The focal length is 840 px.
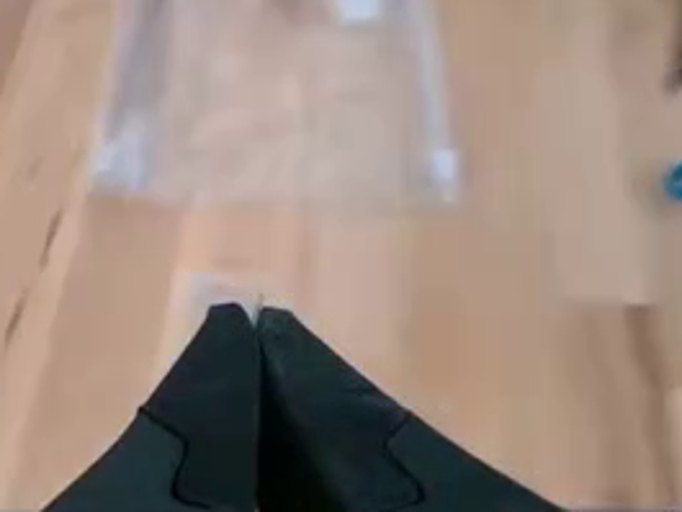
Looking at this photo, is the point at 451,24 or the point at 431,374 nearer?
the point at 431,374

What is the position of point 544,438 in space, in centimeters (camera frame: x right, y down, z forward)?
(6.5, 6.0, 29.8)

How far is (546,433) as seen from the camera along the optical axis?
0.300 meters

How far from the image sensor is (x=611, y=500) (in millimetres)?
289

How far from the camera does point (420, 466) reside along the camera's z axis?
6.8 centimetres

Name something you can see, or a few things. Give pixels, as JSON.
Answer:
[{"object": "empty clear bag", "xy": [286, 73]}]

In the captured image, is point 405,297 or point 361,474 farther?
point 405,297

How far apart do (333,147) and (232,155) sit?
4.3 cm

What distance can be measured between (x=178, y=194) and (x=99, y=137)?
0.050 meters

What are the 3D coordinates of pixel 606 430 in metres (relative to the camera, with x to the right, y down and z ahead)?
(0.085, 0.057, 0.302)

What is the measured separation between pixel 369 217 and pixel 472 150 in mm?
56

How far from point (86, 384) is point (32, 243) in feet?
0.230

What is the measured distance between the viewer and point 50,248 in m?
0.328

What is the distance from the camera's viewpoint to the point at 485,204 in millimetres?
350

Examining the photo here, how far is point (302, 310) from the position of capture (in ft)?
1.049

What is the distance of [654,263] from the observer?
0.339 meters

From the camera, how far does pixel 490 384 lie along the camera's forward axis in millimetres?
308

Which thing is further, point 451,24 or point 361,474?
point 451,24
